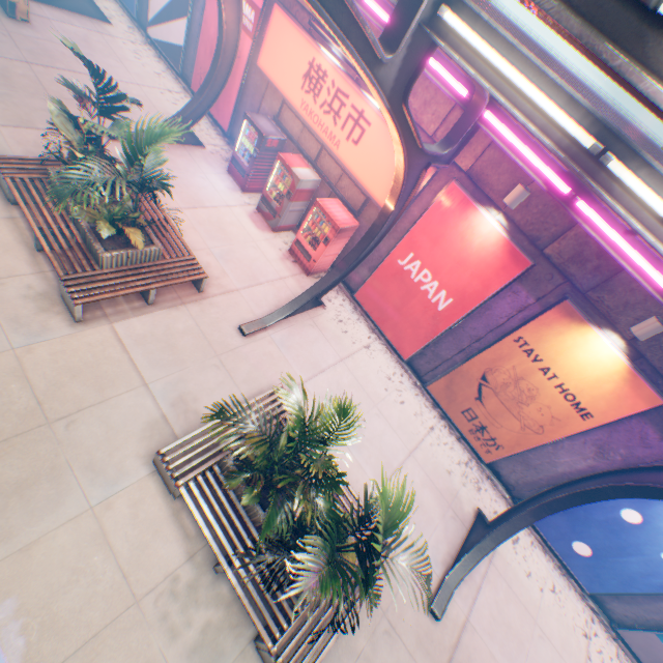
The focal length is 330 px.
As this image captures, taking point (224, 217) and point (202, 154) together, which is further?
point (202, 154)

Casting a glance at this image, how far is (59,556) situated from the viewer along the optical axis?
15.0 feet

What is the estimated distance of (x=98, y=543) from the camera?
190 inches

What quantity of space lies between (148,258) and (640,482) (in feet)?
34.3

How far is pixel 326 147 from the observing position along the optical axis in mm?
9398

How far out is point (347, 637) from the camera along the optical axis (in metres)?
5.69

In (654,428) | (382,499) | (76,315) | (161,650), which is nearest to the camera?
(382,499)

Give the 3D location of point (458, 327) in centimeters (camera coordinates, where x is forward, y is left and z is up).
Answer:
(878, -336, 10)

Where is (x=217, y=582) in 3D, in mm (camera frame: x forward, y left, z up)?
(5238, 1809, -3970)

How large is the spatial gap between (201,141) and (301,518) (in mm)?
12275

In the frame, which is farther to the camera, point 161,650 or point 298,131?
point 298,131

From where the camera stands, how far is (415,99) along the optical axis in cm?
772

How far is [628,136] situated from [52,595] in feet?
36.8

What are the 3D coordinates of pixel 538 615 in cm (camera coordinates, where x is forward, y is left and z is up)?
(778, -485, -667)

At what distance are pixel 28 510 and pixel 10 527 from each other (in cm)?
24

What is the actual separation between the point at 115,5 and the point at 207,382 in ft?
57.9

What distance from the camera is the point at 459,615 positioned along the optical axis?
22.5 ft

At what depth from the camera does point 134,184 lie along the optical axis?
5.87 metres

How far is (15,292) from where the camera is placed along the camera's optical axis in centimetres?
610

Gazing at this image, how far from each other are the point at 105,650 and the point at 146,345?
4.64 metres

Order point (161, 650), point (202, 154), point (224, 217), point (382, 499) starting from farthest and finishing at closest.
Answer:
1. point (202, 154)
2. point (224, 217)
3. point (161, 650)
4. point (382, 499)

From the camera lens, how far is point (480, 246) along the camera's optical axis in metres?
7.68

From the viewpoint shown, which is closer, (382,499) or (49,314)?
(382,499)
